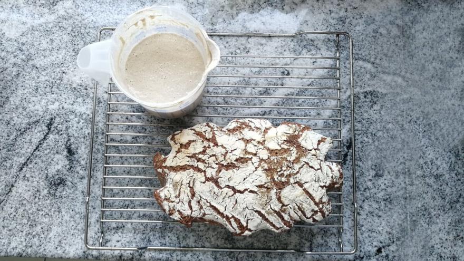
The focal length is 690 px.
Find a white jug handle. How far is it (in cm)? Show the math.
Location: (96, 61)
Edge pixels: (94, 43), (99, 83)
Apparent span = sqrt((99 - 94)**2 + (83 - 43)**2) = 40 px
Actual span ~ 5.9 cm
Depth = focal length * actual span / apparent span = 690 * 5.9 / 40 = 101.8 cm
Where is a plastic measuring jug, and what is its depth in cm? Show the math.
Location: (136, 32)
Edge pixels: (77, 55), (220, 54)
Apparent span = sqrt((220 - 77)**2 + (55 - 54)**2) = 143 px
Actual span ~ 21.4 cm
Depth = focal length * actual span / apparent span = 690 * 21.4 / 143 = 103.3 cm
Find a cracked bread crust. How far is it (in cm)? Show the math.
Location: (247, 176)
Edge pixels: (158, 176), (341, 174)
Apparent span = sqrt((341 - 158)**2 + (176 - 174)**2) = 183 px
Actual span ~ 27.7 cm
Depth = focal length * actual span / apparent span = 690 * 27.7 / 183 = 104.4 cm
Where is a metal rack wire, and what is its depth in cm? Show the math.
Location: (221, 105)
Edge pixels: (86, 192), (352, 80)
Apparent span = sqrt((352 - 86)**2 + (192 - 80)**2) = 289 px
Actual span ~ 47.4 cm
Depth = focal length * actual span / apparent span = 690 * 47.4 / 289 = 113.2 cm
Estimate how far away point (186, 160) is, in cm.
104.7
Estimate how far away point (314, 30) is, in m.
1.164
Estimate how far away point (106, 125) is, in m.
1.127
